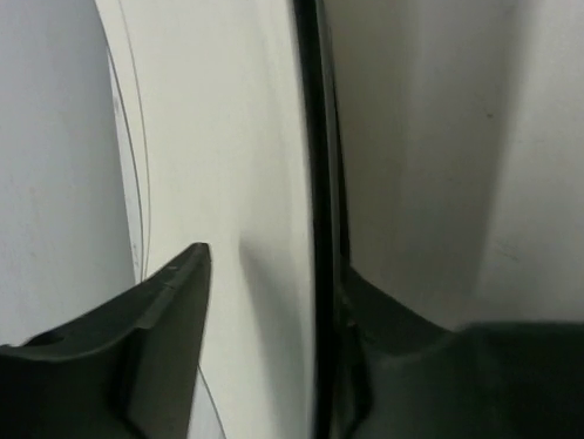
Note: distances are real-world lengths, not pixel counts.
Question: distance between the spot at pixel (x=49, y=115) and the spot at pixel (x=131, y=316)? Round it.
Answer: 41cm

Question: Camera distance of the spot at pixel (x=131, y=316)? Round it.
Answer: 9cm

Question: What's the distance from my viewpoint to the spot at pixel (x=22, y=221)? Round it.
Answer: 46cm

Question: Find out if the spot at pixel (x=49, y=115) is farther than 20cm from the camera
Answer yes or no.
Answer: yes

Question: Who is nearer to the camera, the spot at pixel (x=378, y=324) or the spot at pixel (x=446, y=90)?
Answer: the spot at pixel (x=378, y=324)

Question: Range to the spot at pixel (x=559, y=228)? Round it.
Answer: 10cm

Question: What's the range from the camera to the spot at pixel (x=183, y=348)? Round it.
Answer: 10cm

